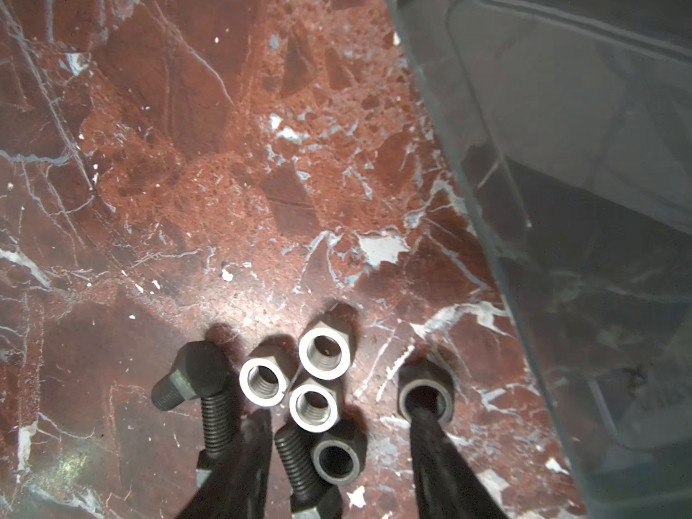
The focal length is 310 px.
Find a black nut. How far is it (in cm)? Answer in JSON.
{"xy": [340, 447], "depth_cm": 14.3}
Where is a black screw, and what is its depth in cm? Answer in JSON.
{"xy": [292, 440], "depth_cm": 14.8}
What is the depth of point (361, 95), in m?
0.129
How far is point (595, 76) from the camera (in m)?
0.111
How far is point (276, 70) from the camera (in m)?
0.135
